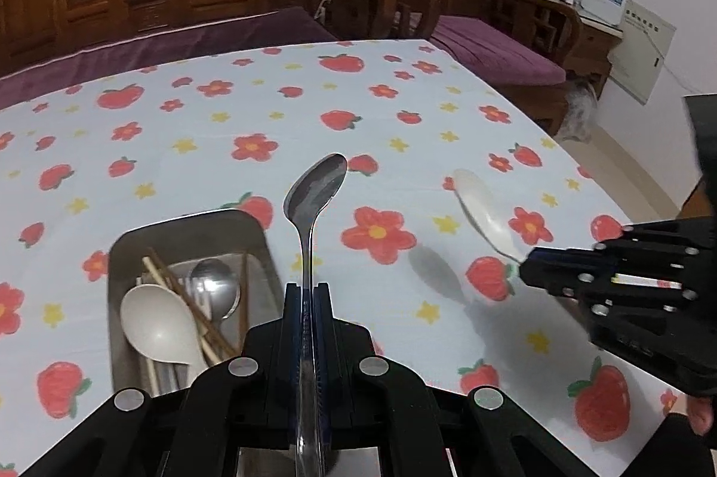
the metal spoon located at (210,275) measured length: 4.8 centimeters
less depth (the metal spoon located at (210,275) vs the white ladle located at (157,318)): The white ladle
